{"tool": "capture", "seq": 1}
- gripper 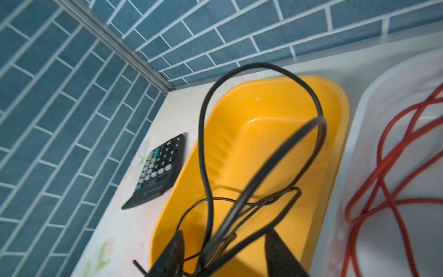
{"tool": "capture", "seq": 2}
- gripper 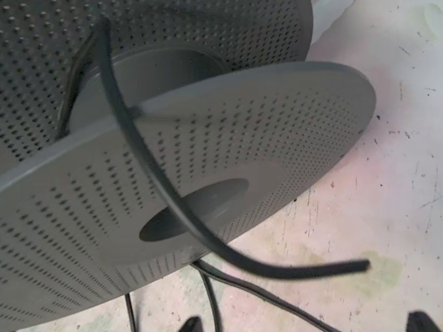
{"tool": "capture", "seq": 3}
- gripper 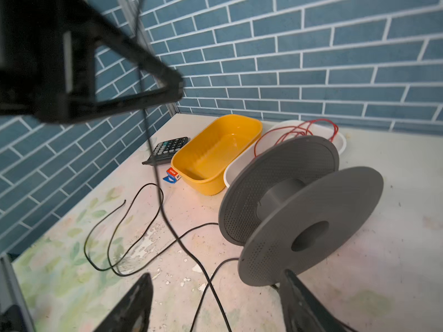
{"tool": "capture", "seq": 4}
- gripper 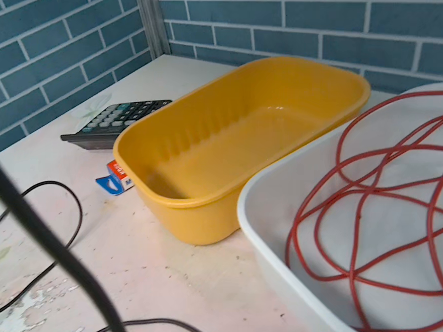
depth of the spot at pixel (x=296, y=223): 31 cm
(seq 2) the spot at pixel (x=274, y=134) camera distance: 14 cm
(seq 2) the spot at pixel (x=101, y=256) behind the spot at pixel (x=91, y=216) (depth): 4 cm
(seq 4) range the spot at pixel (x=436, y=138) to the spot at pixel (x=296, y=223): 14 cm
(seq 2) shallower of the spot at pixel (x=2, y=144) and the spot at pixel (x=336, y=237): The spot at pixel (x=2, y=144)
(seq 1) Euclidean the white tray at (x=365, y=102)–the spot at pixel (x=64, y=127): 59 cm
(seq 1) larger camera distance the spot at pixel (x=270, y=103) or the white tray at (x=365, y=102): The spot at pixel (x=270, y=103)
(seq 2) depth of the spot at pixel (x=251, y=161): 16 cm
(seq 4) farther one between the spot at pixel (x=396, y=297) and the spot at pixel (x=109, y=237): The spot at pixel (x=109, y=237)
